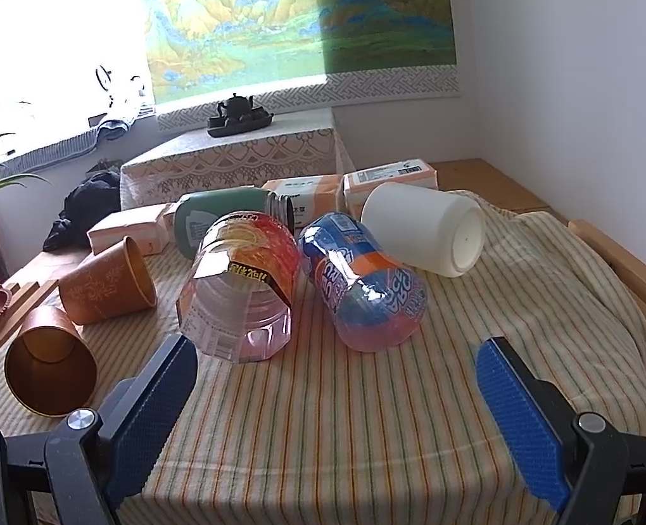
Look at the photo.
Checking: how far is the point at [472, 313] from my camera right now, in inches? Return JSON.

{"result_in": 11.3}

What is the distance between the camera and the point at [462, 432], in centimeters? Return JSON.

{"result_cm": 19.7}

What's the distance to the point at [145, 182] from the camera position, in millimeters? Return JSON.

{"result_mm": 1166}

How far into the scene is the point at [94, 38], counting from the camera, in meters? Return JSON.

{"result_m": 2.021}

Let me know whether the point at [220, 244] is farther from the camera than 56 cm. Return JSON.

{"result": false}

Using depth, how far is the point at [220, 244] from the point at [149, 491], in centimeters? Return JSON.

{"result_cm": 17.5}

